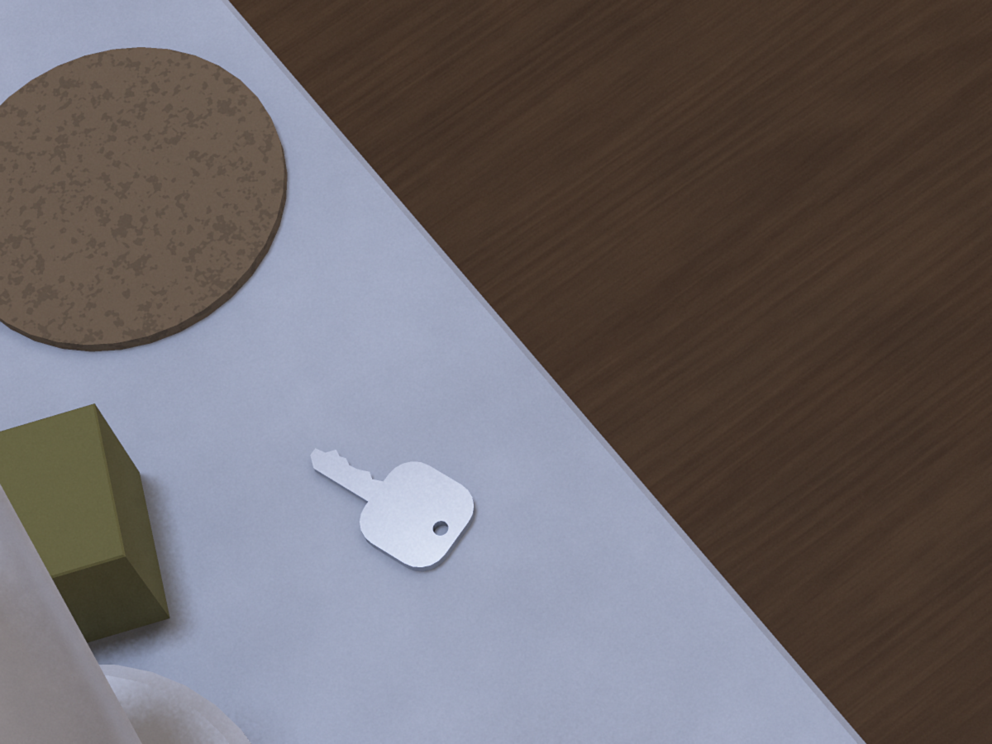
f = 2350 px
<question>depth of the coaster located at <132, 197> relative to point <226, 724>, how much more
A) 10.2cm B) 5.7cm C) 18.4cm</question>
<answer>A)</answer>
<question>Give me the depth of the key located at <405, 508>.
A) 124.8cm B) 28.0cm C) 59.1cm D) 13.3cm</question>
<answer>C)</answer>
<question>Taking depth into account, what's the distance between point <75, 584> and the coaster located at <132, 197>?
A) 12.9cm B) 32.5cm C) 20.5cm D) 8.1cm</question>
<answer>A)</answer>
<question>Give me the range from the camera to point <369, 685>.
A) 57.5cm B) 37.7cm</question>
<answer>A)</answer>
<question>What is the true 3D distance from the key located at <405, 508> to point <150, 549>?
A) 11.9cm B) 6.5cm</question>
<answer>B)</answer>
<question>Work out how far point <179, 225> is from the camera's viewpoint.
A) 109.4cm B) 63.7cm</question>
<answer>B)</answer>
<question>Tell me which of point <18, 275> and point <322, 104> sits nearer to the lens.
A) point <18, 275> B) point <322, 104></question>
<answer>A)</answer>
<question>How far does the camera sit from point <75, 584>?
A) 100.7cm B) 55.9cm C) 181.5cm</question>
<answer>B)</answer>
